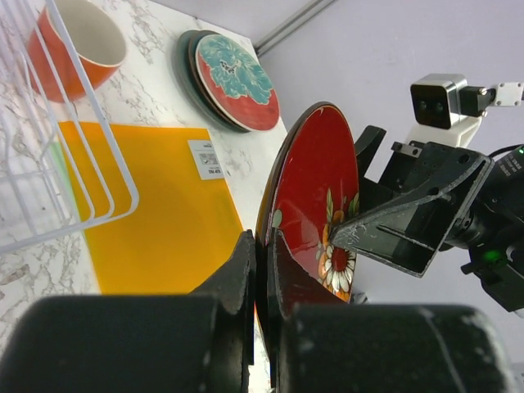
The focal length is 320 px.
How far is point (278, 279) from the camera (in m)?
0.09
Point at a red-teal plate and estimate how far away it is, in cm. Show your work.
Position in the image: (235, 81)
Opposite edges: (203, 37), (270, 129)
Size in pixels = sqrt((270 - 203)^2 + (129 - 37)^2) = 114 px
Real size ≈ 21.3 cm
Depth = focal length * real size / size in pixels = 320 * 21.3 / 114 = 59.8 cm
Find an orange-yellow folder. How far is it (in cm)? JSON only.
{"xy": [178, 237], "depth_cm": 44.5}
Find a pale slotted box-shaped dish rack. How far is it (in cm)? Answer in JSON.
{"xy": [38, 212], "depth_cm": 33.3}
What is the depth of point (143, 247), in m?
0.40
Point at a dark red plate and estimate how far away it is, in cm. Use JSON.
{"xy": [312, 187], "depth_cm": 19.0}
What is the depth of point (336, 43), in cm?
78.7
